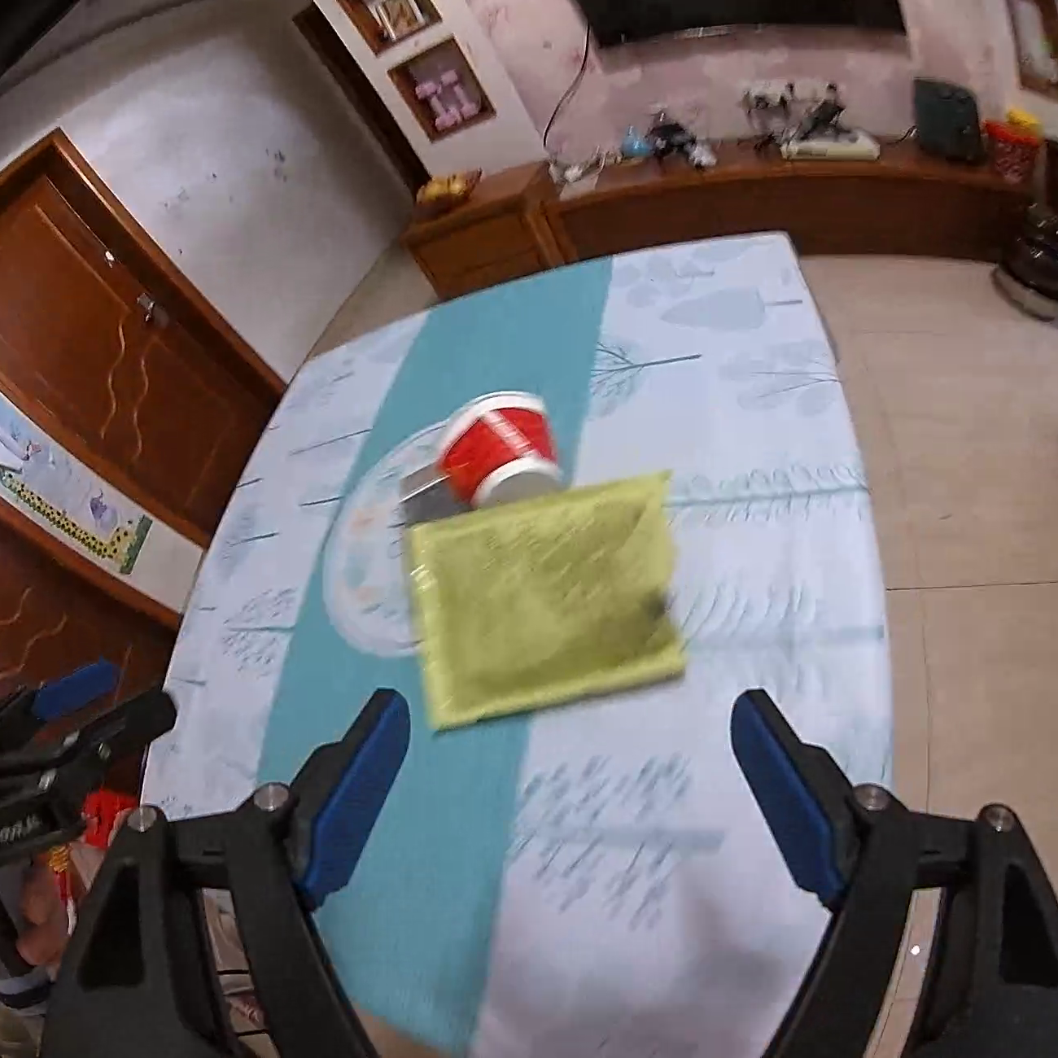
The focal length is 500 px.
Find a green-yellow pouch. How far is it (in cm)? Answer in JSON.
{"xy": [548, 598], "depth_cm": 23.8}
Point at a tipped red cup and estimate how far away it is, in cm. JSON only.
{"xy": [504, 448], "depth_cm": 28.1}
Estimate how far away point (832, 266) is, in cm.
125.0
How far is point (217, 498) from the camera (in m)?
1.892
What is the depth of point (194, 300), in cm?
148.2
